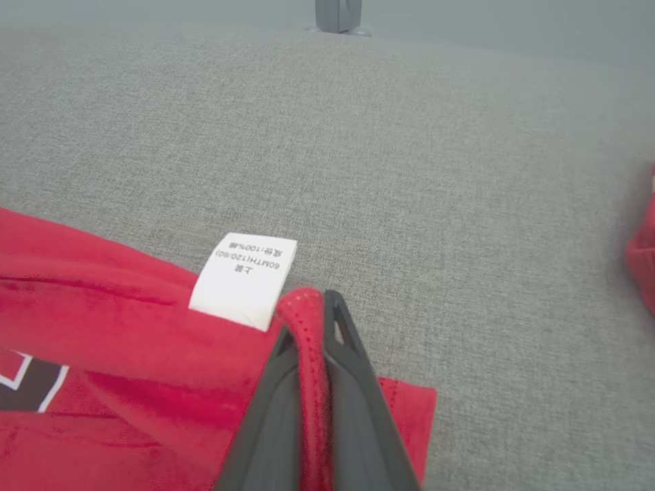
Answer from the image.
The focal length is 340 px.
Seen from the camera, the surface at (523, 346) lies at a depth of 0.132 metres.
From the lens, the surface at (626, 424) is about 0.118 metres away.
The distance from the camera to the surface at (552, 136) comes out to 0.198 metres.
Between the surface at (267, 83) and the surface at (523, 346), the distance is 0.214 metres.
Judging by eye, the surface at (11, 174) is 0.186 metres from the camera.
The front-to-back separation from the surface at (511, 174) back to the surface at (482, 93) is 0.045 metres.
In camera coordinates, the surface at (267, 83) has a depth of 0.232 metres.
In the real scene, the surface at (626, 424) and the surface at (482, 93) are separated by 0.195 metres, point to point.
